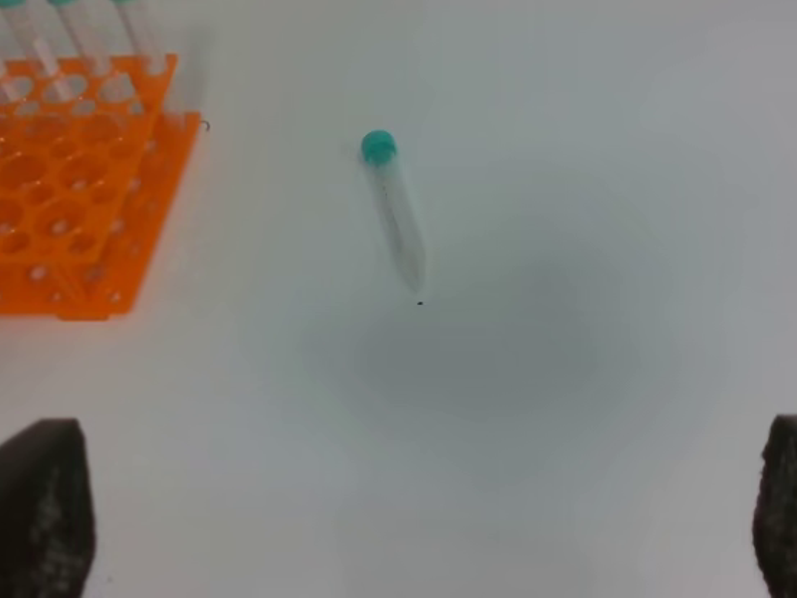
Going 67 centimetres along the direction the fingers point: short of the test tube rack seen at (53, 191) still? -> no
Left or right of the gripper: the test tube rack seen at (53, 191)? -> left
